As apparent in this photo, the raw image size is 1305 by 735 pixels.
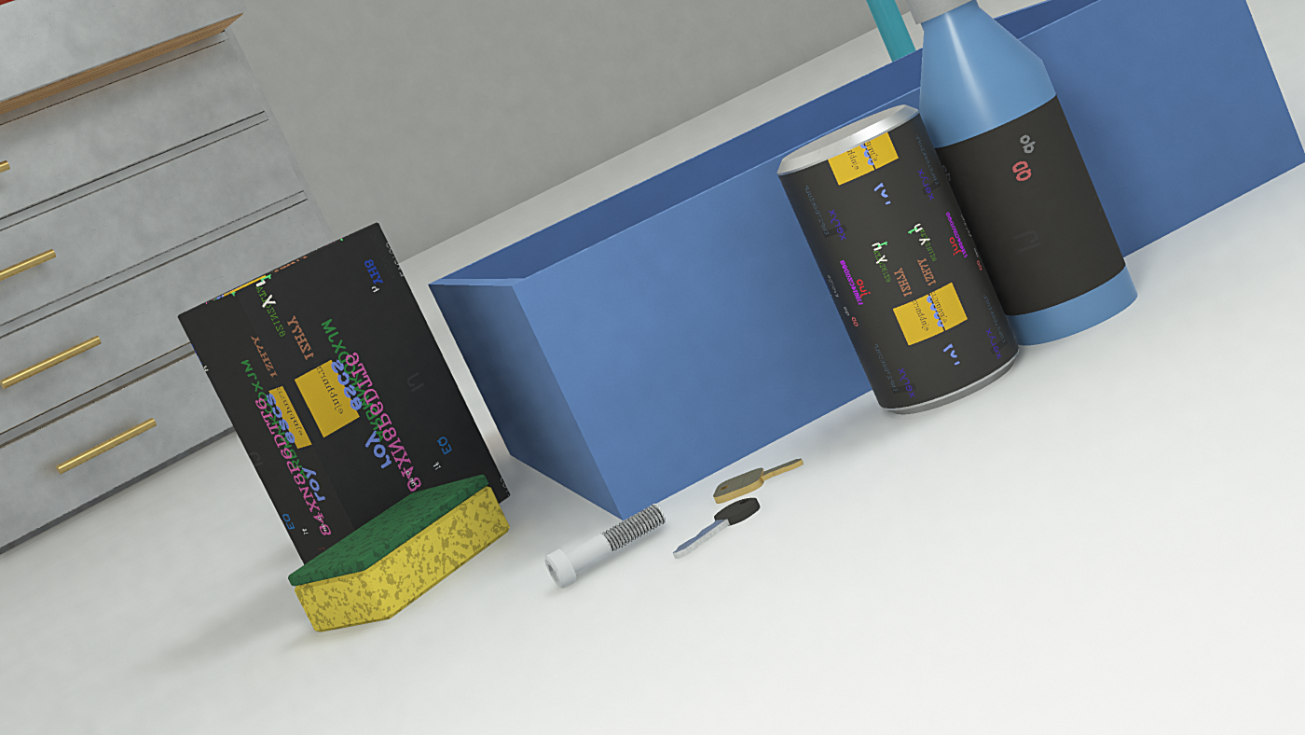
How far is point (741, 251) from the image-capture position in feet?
2.55

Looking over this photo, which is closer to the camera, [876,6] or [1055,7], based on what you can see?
[1055,7]

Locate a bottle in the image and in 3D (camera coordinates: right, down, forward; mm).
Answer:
(1017, 175), at (157, -83, 717)

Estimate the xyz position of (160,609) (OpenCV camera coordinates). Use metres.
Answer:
(-0.321, 0.158, 1.085)

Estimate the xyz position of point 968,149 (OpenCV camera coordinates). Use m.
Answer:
(0.137, -0.094, 0.721)

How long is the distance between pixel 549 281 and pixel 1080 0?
0.40m

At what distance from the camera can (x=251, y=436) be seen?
88.6cm

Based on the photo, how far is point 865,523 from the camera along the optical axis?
1.991 ft

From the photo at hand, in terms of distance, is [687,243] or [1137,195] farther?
[1137,195]

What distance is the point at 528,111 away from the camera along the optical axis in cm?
497.3

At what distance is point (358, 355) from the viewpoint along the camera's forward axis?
883 mm

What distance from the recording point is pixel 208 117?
6.756 feet

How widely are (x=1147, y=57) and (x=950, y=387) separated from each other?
9.21 inches

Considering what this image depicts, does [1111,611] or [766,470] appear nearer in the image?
[1111,611]

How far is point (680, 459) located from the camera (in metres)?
0.77

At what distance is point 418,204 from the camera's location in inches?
186.40

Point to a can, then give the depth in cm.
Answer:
(899, 261), 69.7 cm

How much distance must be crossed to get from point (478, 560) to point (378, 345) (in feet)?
0.47

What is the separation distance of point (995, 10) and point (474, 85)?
6.143 feet
